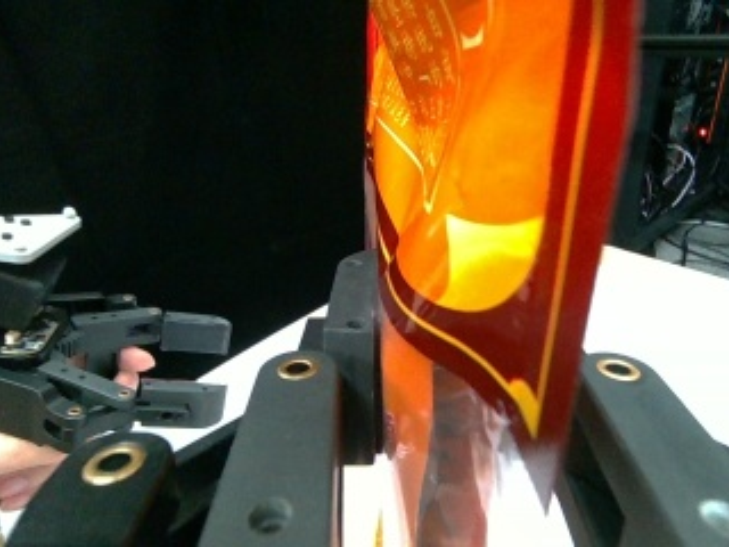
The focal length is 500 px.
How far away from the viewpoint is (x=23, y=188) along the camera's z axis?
2.877 feet

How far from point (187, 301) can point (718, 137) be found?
180.2 centimetres

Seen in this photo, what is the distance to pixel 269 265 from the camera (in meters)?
1.21

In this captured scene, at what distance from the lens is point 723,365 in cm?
34.3

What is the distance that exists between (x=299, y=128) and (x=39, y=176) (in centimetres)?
52.9

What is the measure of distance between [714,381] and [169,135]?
3.212 ft

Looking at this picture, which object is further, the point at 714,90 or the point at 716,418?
the point at 714,90

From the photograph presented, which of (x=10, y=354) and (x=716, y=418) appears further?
(x=716, y=418)

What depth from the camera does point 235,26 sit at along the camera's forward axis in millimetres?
1018

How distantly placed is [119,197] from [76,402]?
2.743 ft

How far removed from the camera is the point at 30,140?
0.87m

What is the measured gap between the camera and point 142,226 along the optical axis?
1004 millimetres

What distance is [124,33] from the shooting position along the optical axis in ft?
2.97

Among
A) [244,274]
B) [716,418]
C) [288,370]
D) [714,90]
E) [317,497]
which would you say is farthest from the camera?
[714,90]

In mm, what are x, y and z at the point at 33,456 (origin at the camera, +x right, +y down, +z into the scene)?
(-158, 88, 242)

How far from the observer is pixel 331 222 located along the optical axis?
129.4 cm

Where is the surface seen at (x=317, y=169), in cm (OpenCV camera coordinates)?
(-11.3, -25.5, 122.7)

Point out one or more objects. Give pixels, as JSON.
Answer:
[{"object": "packet", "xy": [484, 206]}]
